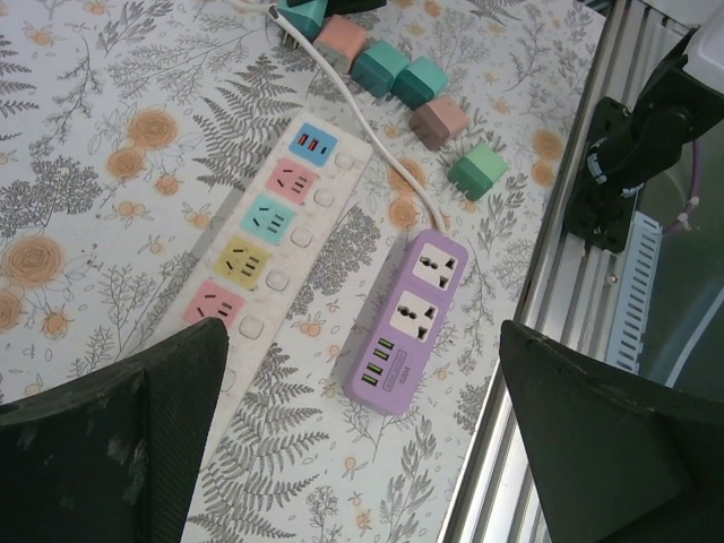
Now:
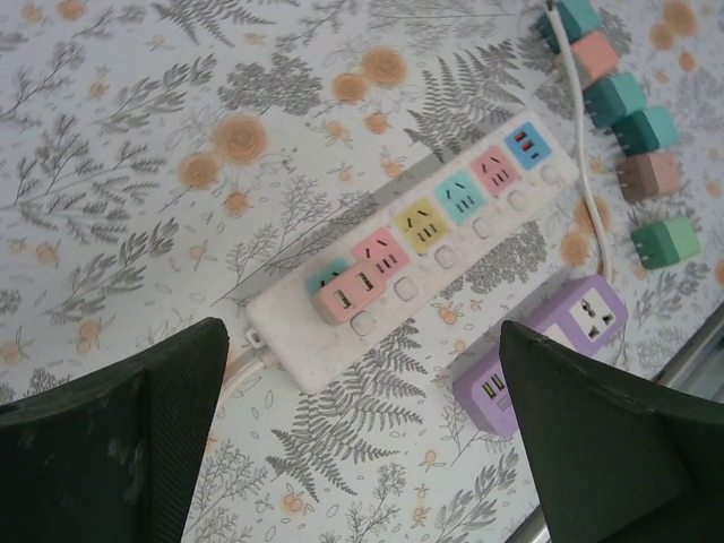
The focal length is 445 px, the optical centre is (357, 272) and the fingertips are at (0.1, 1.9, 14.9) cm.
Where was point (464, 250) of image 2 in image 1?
[292, 266]
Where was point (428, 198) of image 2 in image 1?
[238, 235]
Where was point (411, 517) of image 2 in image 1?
[356, 527]
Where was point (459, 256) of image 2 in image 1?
[289, 273]
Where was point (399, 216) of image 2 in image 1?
[217, 264]
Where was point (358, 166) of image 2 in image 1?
[165, 233]
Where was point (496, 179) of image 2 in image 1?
[296, 187]
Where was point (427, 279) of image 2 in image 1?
[267, 309]
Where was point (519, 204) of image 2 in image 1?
[327, 200]
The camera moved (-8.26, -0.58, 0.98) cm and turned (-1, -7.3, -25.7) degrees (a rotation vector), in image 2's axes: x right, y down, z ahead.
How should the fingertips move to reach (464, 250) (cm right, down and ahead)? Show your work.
In image 1: (292, 266)
Lens distortion: small
With the camera's turn undone = (292, 266) rotated by (1, 7.3, 25.7) degrees = (358, 244)
Disparity in x = 358 - 464 = -106 px
Pixels from centre = 358 - 357 = 1 px
Depth = (focal length * move right - pixels from centre * move ahead) / disparity = (445 * (-8.26) - 1 * 0.98) / (-106) = (-3675.7 - 0.98) / (-106) = -3676.68 / (-106) = 34.7 cm
Right of the camera = (x - centre x) * depth / focal length = (464 - 357) * 34.7 / 445 = 8.3 cm
Down from the camera = (y - centre y) * depth / focal length = (250 - 272) * 34.7 / 445 = -1.7 cm
From the fingertips = (right, down, depth) - fingertips = (8.3, -1.7, 34.7) - (0.1, 1.9, 14.9) = (8.2, -3.6, 19.8) cm
If I closed now, would that point be between the fingertips? no
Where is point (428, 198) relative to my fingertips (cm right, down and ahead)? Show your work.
In image 1: (238, 235)
Lens distortion: small
With the camera's turn undone = (238, 235) rotated by (1, 7.3, 25.7) degrees = (324, 194)
Disparity in x = 324 - 428 = -104 px
Pixels from centre = 324 - 357 = -33 px
Depth = (focal length * move right - pixels from centre * move ahead) / disparity = (445 * (-8.26) - (-33) * 0.98) / (-104) = (-3675.7 - (-32.34)) / (-104) = -3643.36 / (-104) = 35.0 cm
Right of the camera = (x - centre x) * depth / focal length = (428 - 357) * 35.0 / 445 = 5.6 cm
Down from the camera = (y - centre y) * depth / focal length = (198 - 272) * 35.0 / 445 = -5.8 cm
From the fingertips = (right, down, depth) - fingertips = (5.6, -5.8, 35.0) - (0.1, 1.9, 14.9) = (5.5, -7.7, 20.1) cm
If I closed now, would that point be between the fingertips? no
